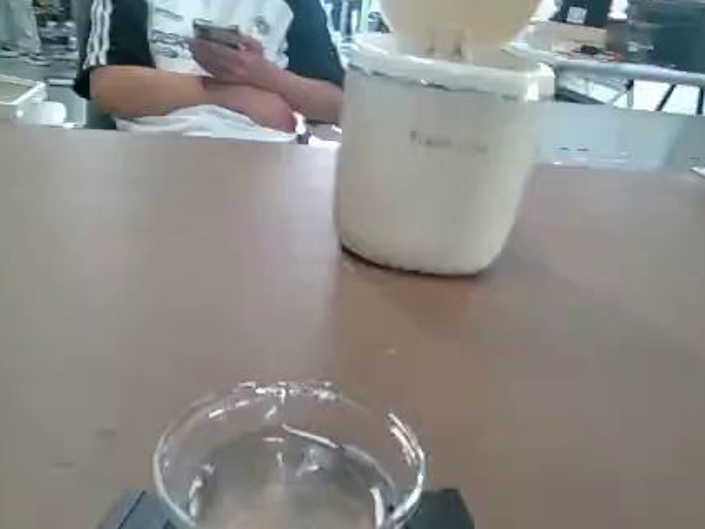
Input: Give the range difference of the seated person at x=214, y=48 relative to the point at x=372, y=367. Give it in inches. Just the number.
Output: 29.7
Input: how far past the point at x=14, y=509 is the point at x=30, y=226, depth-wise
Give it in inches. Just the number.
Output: 8.3
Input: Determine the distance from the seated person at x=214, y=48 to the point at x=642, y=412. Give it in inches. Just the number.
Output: 37.3
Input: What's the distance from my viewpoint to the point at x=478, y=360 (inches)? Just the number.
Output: 13.5
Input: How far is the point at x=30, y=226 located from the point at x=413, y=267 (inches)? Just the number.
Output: 10.0
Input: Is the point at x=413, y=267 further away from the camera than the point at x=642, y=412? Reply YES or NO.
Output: YES
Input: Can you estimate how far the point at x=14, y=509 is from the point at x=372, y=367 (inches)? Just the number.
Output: 6.8
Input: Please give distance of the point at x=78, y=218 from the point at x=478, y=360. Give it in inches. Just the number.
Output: 11.4
